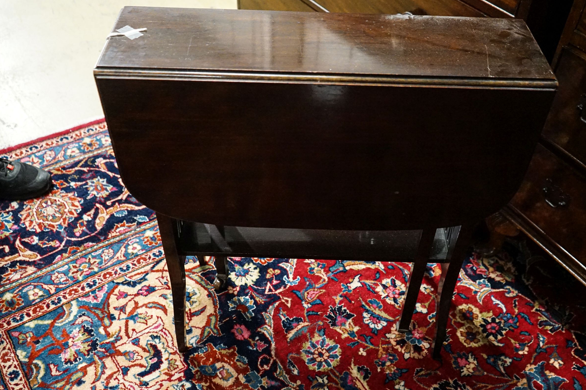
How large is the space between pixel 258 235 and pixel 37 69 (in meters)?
1.83

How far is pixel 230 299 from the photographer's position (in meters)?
1.66

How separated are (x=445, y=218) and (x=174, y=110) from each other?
0.59 meters

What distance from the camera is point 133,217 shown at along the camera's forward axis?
1930mm

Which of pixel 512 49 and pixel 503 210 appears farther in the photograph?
pixel 503 210

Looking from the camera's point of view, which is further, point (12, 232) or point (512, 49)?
point (12, 232)

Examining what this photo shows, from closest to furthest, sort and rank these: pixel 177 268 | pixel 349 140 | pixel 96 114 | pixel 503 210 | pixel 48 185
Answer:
1. pixel 349 140
2. pixel 177 268
3. pixel 503 210
4. pixel 48 185
5. pixel 96 114

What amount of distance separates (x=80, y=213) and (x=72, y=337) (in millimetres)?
531

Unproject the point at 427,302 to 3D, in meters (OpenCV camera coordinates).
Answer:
(0.42, 0.34, 1.65)

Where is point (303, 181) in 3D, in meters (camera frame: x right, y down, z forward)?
(0.02, -0.03, 1.07)

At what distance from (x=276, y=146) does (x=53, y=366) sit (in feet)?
3.14

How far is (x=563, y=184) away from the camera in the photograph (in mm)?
1411

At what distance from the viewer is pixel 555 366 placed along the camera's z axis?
58.4 inches

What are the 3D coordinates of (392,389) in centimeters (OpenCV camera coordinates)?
(27, 53, 143)

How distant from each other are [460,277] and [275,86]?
1.08 meters

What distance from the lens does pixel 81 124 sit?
2.31 m

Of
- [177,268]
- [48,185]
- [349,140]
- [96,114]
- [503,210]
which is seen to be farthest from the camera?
[96,114]

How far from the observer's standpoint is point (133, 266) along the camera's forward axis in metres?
1.76

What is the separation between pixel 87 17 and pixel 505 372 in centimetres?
278

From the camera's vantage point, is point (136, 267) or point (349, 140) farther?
point (136, 267)

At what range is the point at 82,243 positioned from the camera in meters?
1.83

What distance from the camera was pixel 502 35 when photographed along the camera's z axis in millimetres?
1054

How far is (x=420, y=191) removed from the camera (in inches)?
42.6
